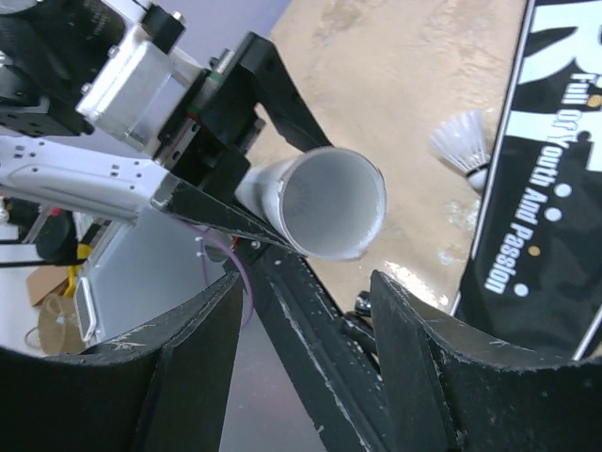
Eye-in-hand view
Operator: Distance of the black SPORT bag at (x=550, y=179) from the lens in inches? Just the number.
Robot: 13.6
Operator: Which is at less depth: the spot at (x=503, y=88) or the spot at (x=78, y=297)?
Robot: spot at (x=503, y=88)
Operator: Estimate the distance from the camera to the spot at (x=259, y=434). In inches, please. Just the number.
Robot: 19.8
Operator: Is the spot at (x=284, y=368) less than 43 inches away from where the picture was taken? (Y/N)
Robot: Y
